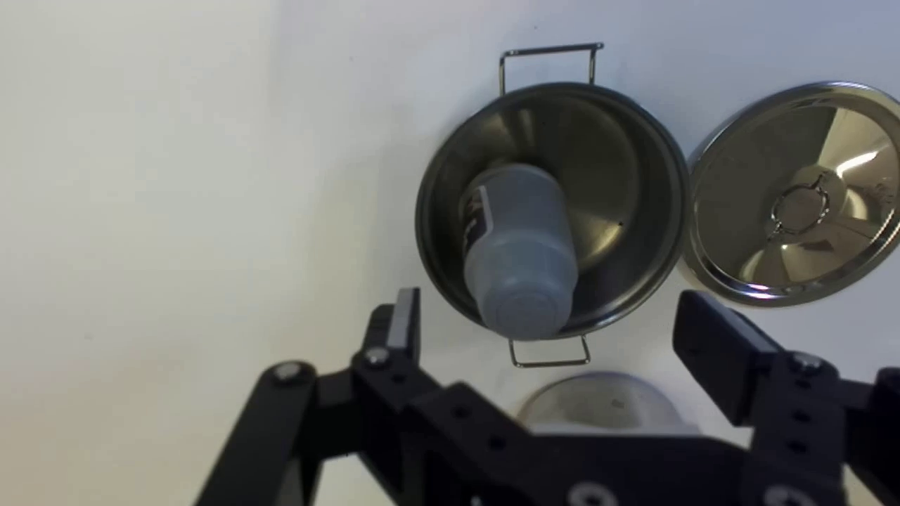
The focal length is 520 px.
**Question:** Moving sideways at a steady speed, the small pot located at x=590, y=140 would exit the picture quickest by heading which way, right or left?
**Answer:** right

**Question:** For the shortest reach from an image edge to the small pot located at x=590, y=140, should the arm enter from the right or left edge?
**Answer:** right

